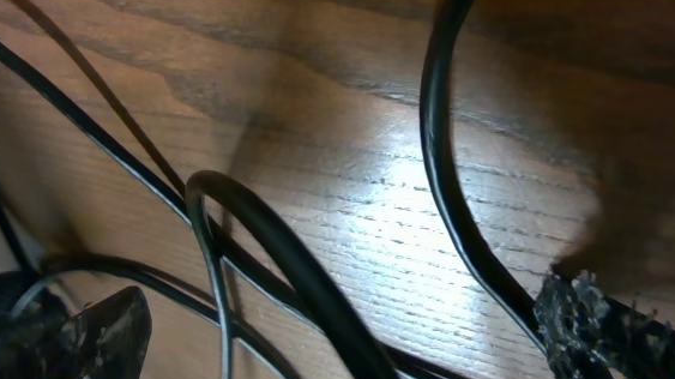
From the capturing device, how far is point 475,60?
7.7cm

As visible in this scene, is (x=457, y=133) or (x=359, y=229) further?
(x=359, y=229)

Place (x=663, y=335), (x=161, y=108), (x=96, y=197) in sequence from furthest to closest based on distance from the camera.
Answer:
(x=96, y=197) → (x=161, y=108) → (x=663, y=335)

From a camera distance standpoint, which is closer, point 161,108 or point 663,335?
point 663,335

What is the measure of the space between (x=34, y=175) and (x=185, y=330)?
0.087 metres

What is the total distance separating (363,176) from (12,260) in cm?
20.0

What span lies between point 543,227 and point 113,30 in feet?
0.399

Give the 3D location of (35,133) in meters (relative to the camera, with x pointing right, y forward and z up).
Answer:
(-0.110, 0.139, 0.020)

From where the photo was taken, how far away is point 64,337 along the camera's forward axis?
2.85 inches

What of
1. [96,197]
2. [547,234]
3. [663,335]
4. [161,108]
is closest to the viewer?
[663,335]

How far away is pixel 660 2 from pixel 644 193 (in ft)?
0.117

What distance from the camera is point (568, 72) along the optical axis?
0.237 ft

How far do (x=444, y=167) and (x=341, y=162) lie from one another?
0.025 metres

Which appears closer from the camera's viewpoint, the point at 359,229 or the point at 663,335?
the point at 663,335

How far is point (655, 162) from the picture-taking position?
0.244ft

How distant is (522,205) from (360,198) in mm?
39

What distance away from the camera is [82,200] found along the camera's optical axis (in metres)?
0.148

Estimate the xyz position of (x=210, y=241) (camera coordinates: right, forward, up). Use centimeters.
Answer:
(-4.2, 12.9, -1.7)

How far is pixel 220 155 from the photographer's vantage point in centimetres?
11.2

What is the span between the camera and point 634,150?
7.5cm

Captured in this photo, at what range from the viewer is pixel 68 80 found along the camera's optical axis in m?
0.120

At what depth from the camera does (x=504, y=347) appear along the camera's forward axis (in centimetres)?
10.9

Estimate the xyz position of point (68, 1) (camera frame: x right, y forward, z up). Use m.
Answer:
(-0.075, 0.105, 0.052)
